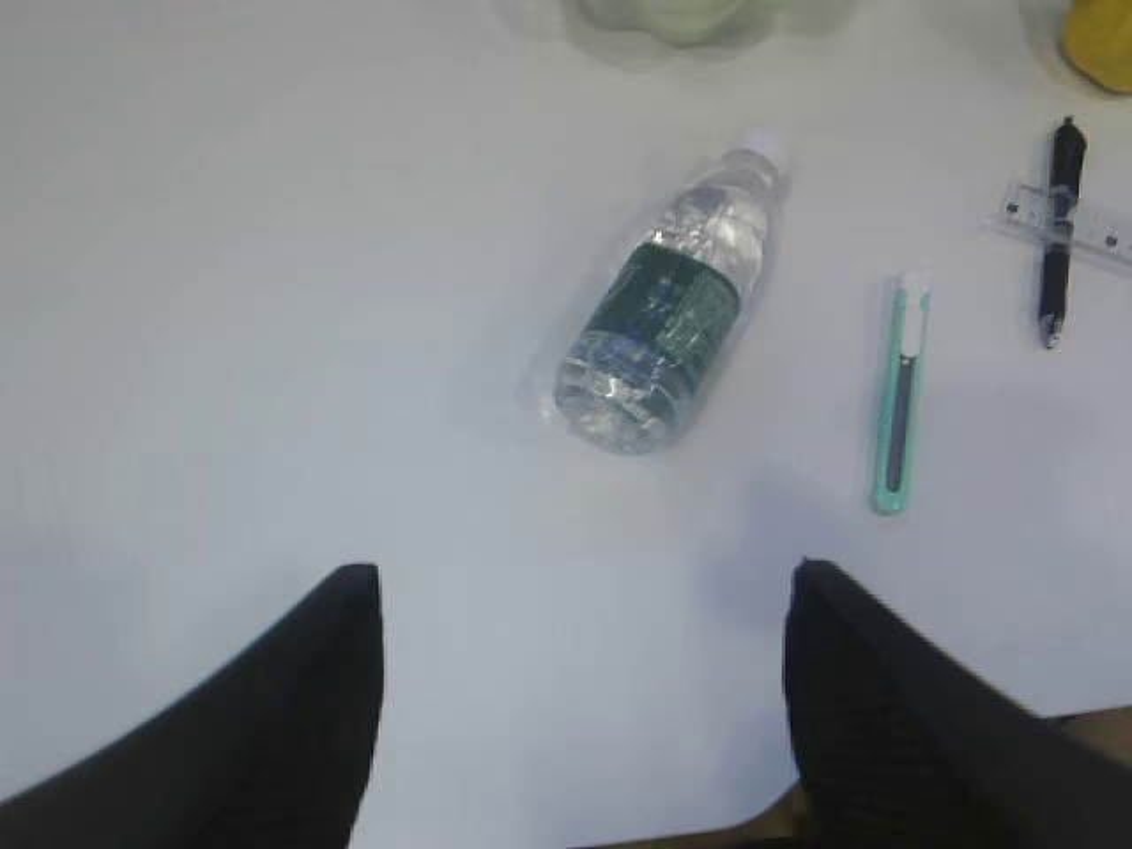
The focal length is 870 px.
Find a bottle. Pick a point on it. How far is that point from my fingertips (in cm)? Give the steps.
Where the fingertips would meet: pixel (582, 624), depth: about 12.0 cm
Bottle: pixel (634, 370), depth: about 37.5 cm
Ahead = object depth - fingertip depth = 37.5 - 12.0 = 25.5 cm
Right of the fingertips: about 2.7 cm
Down from the fingertips: about -4.3 cm
Distance = sqrt(ahead^2 + right^2 + down^2) = sqrt(25.5^2 + 2.7^2 + (-4.3)^2) = 26.0 cm
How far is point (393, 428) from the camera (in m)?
0.427
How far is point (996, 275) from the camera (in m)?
0.452
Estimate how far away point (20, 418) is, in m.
0.437
